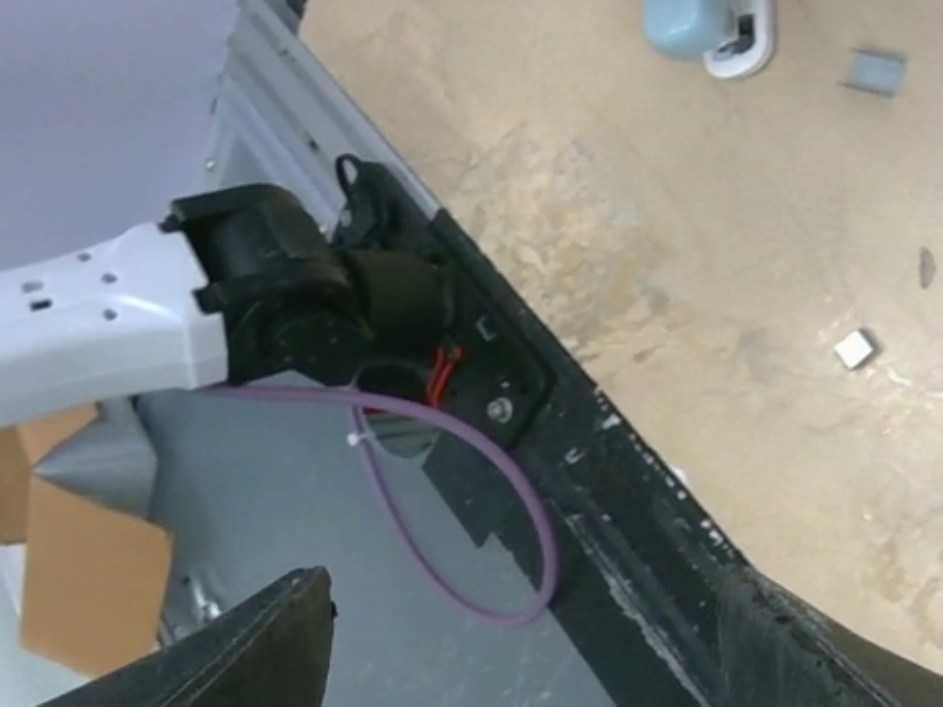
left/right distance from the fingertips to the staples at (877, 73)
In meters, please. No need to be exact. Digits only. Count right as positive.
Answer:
0.13
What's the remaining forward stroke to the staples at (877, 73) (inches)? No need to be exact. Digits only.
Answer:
10
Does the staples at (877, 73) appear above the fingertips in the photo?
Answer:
yes
